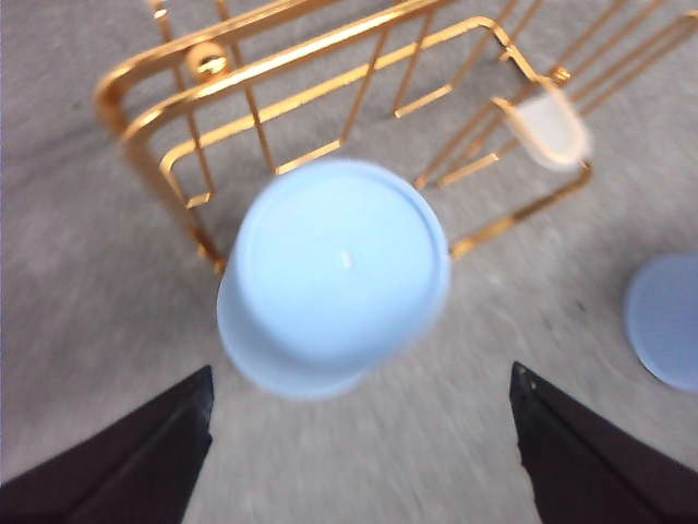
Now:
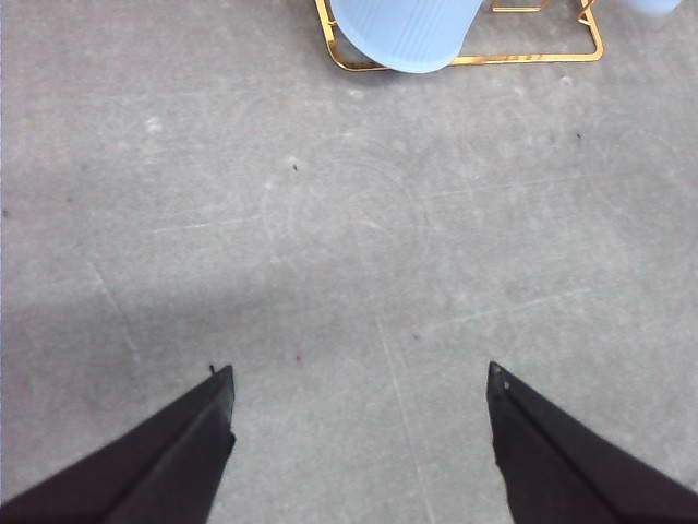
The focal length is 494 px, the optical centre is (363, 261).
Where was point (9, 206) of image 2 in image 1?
out of view
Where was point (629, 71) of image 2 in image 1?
[630, 179]
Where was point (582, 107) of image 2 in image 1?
[579, 264]
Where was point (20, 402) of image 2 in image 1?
out of view
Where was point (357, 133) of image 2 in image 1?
[316, 434]
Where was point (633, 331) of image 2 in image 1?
out of view
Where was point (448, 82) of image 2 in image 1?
hidden
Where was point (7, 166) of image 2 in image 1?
out of view
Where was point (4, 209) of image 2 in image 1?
out of view
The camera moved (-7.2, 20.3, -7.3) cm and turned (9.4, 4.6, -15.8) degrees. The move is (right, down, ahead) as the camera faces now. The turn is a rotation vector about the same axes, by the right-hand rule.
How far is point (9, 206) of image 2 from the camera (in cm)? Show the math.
In image 1: out of view, so can't triangulate
Depth by eye ≈ 24.6 cm
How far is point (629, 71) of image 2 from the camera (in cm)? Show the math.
In image 1: (630, 179)
Lens distortion: small
Corrected for the turn = (630, 179) rotated by (-9.4, -4.6, 15.8) degrees = (581, 329)
Parallax in y = 329 − 71 = 258 px
Pixels from centre = 329 − 261 = 68 px
Depth = (focal length × move down − pixels from centre × move ahead) / parallax = (494 × 20.3 − 68 × (-7.3)) / 258 = (10028.2 − (-496.4)) / 258 = 10524.6 / 258 = 40.8 cm
